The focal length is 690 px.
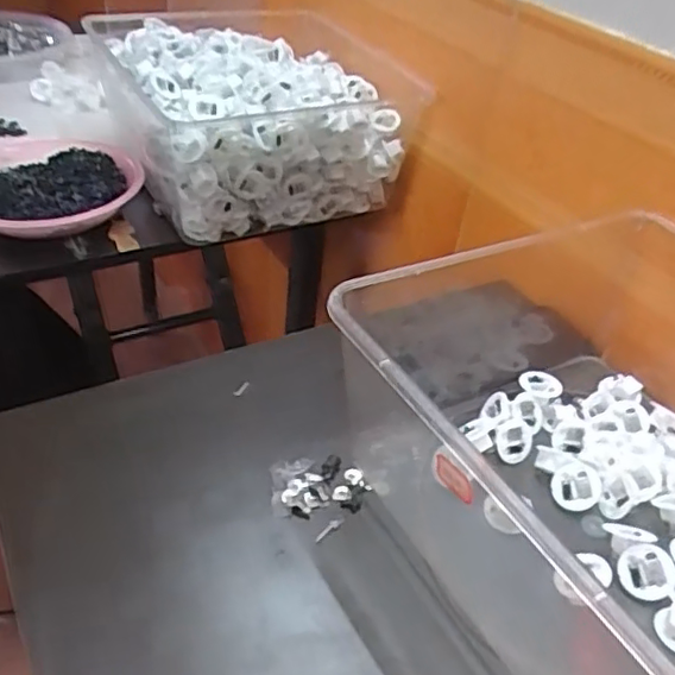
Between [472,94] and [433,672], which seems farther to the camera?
[472,94]

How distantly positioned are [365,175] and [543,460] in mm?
394

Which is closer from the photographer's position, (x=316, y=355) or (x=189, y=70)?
(x=316, y=355)

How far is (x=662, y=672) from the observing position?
0.258 meters

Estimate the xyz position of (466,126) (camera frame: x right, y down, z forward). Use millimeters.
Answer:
(134, -219, 717)

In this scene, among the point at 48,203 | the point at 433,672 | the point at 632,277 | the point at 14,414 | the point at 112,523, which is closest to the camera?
the point at 433,672

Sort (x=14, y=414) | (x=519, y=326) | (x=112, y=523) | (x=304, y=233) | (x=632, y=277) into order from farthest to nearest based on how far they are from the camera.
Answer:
(x=304, y=233)
(x=519, y=326)
(x=632, y=277)
(x=14, y=414)
(x=112, y=523)

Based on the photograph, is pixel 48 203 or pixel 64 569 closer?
pixel 64 569

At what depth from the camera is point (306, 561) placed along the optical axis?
44.7 centimetres

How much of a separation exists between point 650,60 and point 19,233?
0.554m

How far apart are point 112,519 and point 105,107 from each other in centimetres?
63.1

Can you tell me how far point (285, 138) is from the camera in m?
0.678

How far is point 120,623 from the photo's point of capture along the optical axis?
39.8 cm

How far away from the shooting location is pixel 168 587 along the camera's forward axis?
0.419 m

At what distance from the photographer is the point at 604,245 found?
56.5 cm

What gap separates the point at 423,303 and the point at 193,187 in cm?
24.9

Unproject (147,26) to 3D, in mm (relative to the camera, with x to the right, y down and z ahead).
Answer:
(-214, -350, 780)

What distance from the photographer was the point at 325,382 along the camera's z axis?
558 mm

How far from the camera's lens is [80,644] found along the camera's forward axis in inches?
15.23

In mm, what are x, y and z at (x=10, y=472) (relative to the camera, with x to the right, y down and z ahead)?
(-218, 90, 462)

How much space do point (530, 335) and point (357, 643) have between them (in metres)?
0.330

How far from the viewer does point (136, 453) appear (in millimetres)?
493

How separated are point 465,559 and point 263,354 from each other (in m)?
0.232
